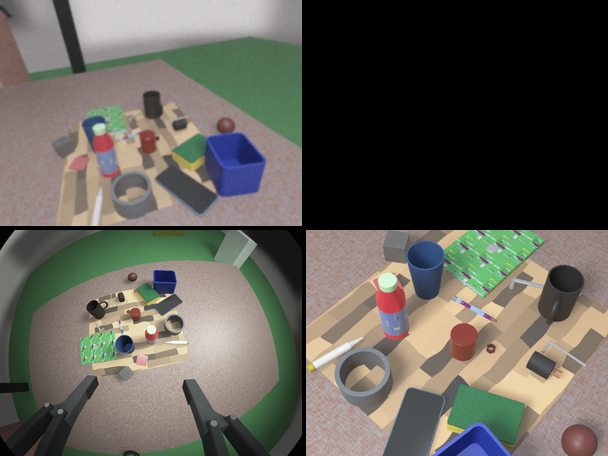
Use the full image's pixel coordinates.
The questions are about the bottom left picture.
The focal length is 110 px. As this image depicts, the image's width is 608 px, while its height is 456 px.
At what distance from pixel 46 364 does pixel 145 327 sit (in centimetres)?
69.2

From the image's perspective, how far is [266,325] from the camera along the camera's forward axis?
1.730 ft

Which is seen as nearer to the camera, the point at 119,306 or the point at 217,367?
the point at 217,367

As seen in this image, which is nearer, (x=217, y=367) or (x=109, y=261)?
(x=217, y=367)

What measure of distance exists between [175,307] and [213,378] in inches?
16.11

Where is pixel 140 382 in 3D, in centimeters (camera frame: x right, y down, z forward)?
(-4.5, 17.7, 47.1)

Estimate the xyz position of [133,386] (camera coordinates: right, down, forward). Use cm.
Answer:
(-7.8, 19.9, 46.7)

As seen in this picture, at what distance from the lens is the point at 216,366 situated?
48.0cm

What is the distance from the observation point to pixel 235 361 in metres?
0.48

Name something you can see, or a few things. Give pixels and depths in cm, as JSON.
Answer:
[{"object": "bottle", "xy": [151, 335], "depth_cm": 38.0}, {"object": "cup", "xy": [124, 344], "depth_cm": 48.7}, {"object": "pencil", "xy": [121, 327], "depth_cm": 51.2}, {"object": "tile", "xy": [141, 360], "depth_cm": 48.5}, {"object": "cylinder", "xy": [135, 314], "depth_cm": 47.2}, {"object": "cube", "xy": [126, 373], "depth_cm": 43.5}]

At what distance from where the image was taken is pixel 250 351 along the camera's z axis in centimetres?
49.0

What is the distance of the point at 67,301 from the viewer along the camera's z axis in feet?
1.87

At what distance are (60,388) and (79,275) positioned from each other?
86.93 inches

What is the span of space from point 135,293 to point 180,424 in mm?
731

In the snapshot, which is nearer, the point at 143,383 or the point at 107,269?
the point at 143,383

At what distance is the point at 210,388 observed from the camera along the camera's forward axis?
0.46 m

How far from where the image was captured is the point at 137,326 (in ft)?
1.71

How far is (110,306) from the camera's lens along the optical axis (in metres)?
0.55
